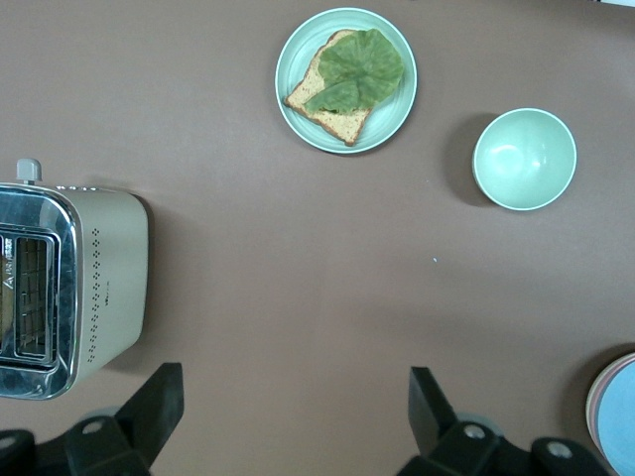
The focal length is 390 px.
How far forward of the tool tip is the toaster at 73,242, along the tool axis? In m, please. 0.266 meters in the pointing direction.
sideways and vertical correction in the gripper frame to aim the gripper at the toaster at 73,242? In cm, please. Shift 26.6 centimeters to the left and 3.9 centimeters up.
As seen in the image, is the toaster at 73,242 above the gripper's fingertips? Yes.
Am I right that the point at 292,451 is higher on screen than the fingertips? No.
